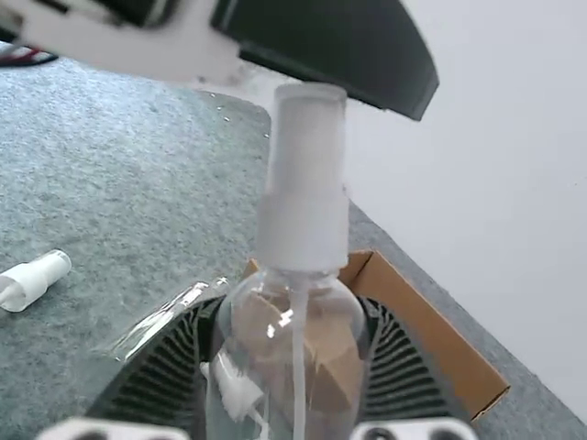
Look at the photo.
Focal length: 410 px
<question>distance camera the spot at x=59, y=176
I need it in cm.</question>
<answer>35.2 cm.</answer>
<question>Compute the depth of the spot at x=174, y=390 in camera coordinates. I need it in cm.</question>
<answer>8.8 cm.</answer>
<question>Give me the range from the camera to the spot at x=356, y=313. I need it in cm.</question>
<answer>11.1 cm.</answer>
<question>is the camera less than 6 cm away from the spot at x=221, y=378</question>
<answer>No.</answer>
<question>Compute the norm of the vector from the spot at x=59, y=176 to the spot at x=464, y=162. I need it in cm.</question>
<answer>43.1 cm.</answer>
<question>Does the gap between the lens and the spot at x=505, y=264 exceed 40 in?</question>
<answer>No.</answer>
